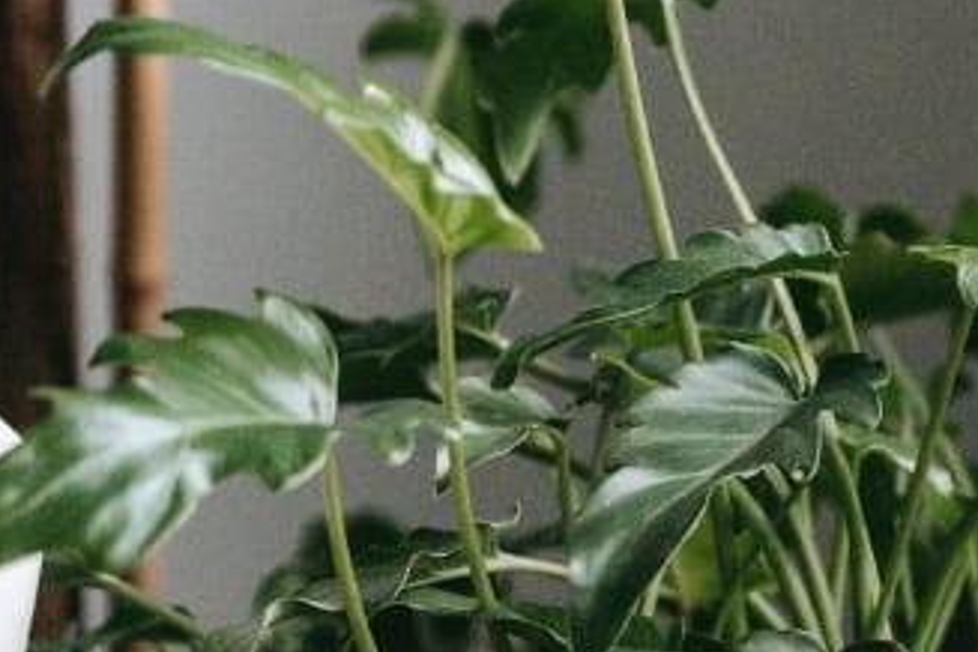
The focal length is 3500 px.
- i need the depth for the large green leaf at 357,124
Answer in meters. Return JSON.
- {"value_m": 0.738}
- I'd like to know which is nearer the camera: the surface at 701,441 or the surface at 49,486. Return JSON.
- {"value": "surface at 49,486"}
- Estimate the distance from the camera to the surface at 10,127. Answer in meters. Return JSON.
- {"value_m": 1.236}
